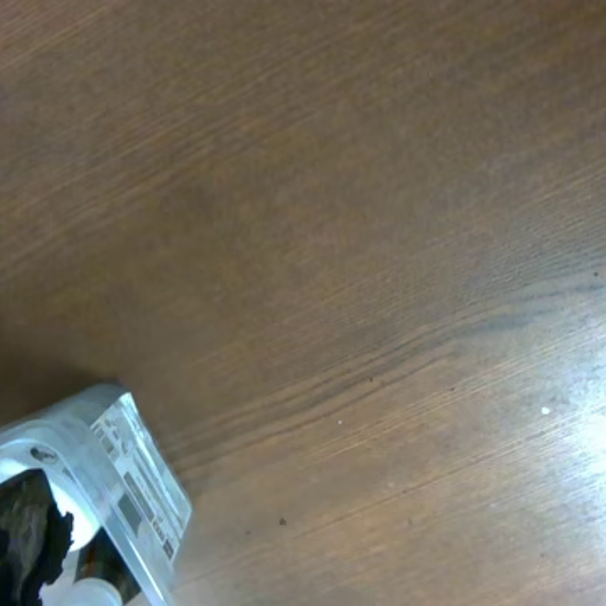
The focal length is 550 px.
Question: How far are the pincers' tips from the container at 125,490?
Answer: 23.0 cm

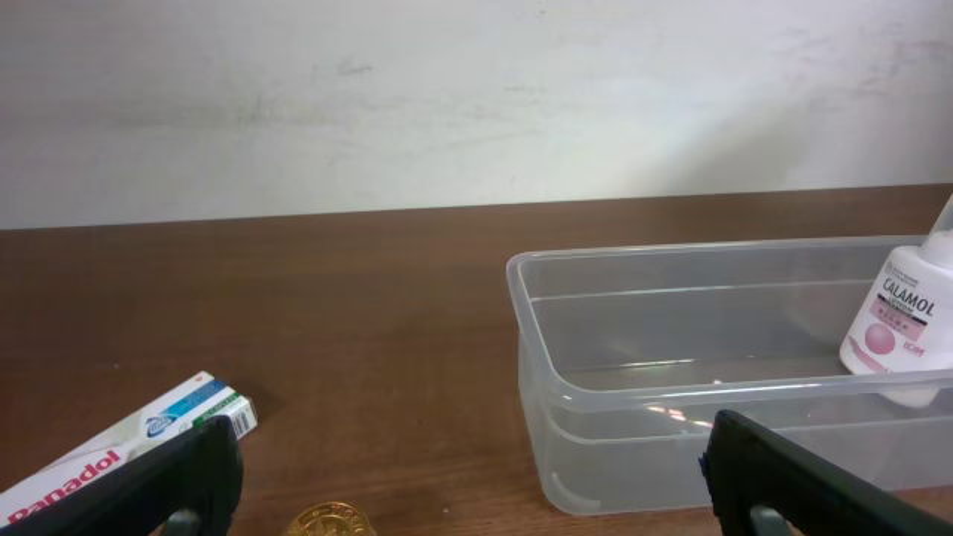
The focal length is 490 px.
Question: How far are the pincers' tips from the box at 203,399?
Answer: 27.3 cm

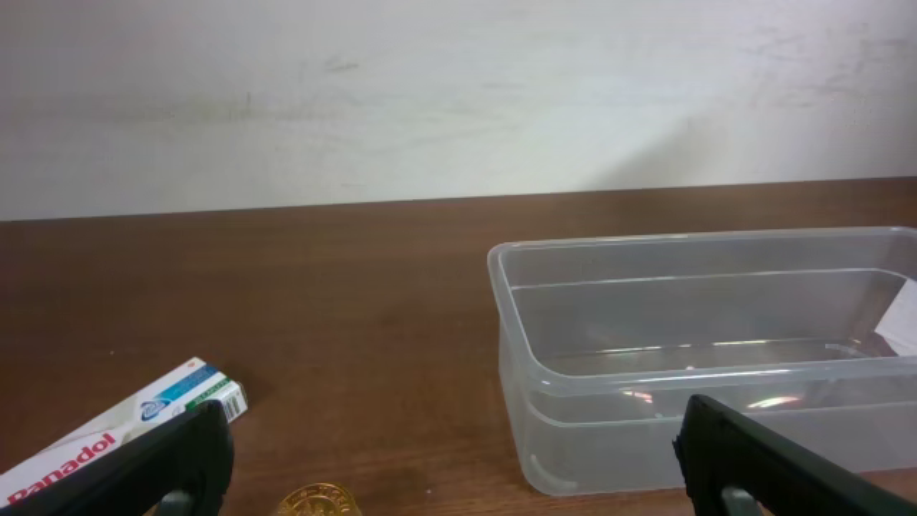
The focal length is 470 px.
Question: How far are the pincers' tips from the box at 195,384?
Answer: 27.3 cm

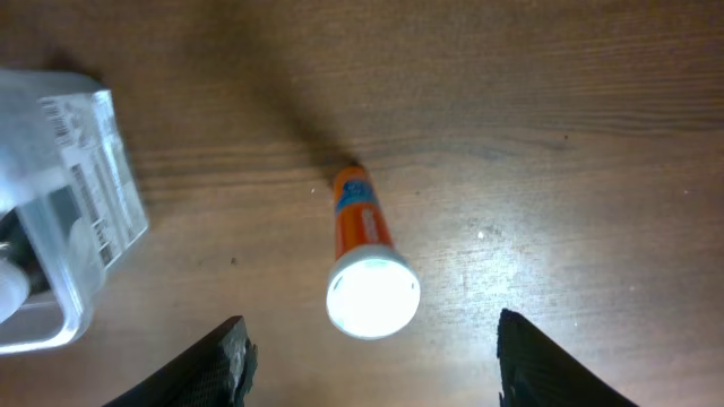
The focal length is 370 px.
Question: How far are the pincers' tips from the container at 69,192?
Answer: 16.3 cm

